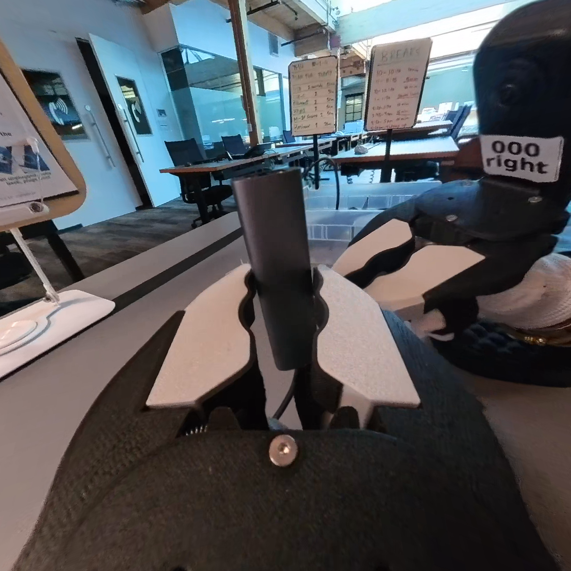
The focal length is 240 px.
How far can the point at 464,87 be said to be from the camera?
14.981 feet

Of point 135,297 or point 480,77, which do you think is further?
point 135,297

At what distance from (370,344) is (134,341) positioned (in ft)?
1.07

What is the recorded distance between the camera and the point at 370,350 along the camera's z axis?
76mm

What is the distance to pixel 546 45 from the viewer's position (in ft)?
0.31

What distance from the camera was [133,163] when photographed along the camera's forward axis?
436.9 centimetres

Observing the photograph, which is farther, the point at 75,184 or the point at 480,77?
the point at 75,184

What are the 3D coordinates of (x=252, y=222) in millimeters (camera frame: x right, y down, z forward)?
(-14, -27, 105)

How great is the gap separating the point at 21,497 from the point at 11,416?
0.323ft

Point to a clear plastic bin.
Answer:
(327, 216)

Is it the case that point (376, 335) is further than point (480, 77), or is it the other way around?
point (480, 77)

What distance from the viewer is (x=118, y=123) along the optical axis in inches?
158.46

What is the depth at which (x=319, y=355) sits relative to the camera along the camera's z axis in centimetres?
7.5

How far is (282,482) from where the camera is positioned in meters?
0.04

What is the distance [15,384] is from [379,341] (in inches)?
15.57

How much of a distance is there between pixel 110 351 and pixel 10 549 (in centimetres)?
17.6

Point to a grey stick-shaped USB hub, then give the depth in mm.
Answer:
(270,235), 107 mm

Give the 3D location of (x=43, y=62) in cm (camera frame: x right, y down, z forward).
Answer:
(-320.9, -296.4, 318.2)

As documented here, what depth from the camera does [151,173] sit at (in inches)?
176.04
